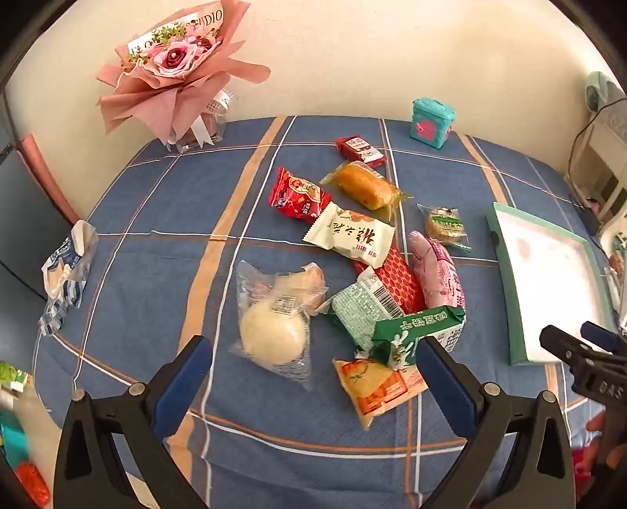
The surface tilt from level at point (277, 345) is 43°.
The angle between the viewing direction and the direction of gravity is 35°.
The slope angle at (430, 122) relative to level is 86°.
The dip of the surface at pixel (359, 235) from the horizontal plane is 8°.
